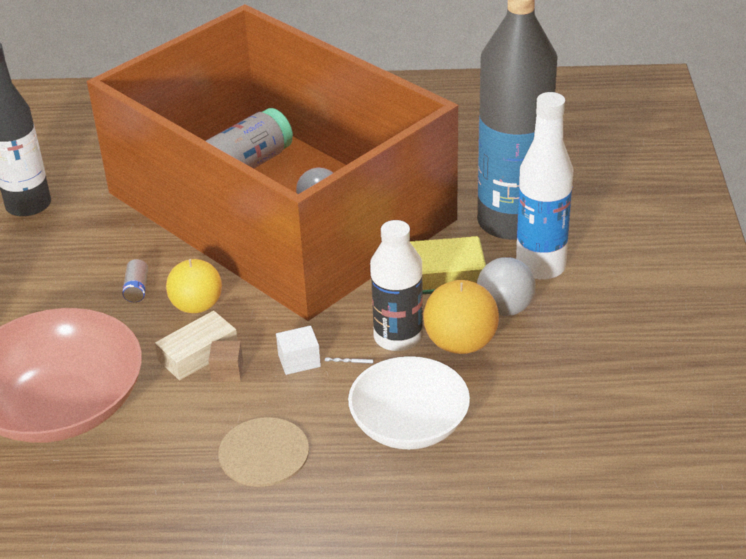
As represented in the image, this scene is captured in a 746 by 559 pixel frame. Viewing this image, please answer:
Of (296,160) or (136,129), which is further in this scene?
(296,160)

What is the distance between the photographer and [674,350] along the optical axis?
147.5 centimetres

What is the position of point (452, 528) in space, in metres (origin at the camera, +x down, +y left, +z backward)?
(0.243, -0.077, -1.292)

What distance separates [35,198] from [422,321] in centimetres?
55.2

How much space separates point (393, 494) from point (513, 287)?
293mm

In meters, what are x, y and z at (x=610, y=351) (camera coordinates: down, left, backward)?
(0.080, -0.265, -1.478)

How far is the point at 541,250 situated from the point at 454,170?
0.509 feet

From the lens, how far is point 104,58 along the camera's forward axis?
358.3 cm

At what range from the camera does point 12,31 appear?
3.715 m

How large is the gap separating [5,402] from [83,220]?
0.338 meters

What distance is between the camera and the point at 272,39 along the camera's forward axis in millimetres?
1749

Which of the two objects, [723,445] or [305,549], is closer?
[305,549]

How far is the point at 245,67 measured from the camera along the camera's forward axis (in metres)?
1.811

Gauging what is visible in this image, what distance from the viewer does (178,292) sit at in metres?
1.516

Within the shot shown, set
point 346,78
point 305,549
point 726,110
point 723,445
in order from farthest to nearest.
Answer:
point 726,110, point 346,78, point 723,445, point 305,549

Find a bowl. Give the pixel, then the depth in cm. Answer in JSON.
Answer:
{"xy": [63, 373], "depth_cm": 147.4}

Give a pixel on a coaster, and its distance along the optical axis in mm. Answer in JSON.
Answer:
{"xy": [264, 452], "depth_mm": 1372}

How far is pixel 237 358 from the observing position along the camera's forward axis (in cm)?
144.2

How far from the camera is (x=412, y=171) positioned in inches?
61.22
